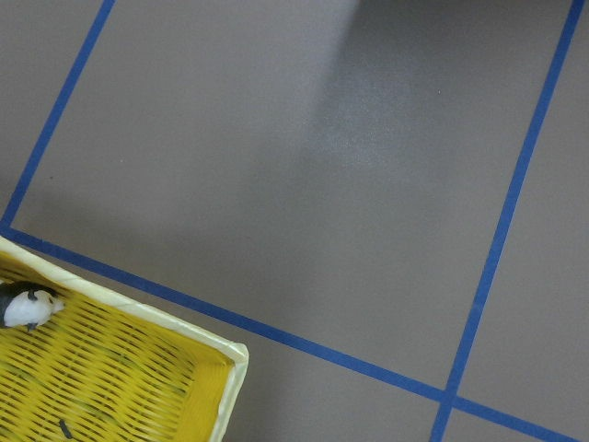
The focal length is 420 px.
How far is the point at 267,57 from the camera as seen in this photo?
1.253 ft

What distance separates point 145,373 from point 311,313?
141 mm

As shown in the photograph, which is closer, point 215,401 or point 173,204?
point 215,401

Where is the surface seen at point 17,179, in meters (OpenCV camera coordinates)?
(-0.242, -0.035, 0.368)

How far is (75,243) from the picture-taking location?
0.362 meters

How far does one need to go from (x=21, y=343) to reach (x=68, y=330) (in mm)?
39

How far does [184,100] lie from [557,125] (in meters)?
0.331

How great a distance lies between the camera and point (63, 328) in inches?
13.60

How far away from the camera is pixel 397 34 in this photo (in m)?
0.385

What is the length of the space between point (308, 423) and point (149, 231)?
207 mm

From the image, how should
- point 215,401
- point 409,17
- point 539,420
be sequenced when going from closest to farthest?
1. point 215,401
2. point 539,420
3. point 409,17

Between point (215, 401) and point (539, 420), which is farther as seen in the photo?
point (539, 420)

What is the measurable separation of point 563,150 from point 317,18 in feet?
0.816

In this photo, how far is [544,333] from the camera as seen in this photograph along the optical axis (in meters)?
0.355

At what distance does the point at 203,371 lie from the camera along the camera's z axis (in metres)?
0.320

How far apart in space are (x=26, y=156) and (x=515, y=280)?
43.6 centimetres

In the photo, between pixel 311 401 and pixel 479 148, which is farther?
pixel 479 148

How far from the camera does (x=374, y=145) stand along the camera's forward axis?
1.223ft

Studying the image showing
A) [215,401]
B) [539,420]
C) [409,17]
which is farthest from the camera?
[409,17]

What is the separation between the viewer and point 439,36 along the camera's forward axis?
0.385m

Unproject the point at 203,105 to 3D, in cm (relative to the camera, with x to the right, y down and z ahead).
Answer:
(-8.1, -10.1, 37.7)

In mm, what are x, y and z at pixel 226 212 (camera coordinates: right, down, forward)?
(-58, -6, 366)

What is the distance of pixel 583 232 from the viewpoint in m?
0.364
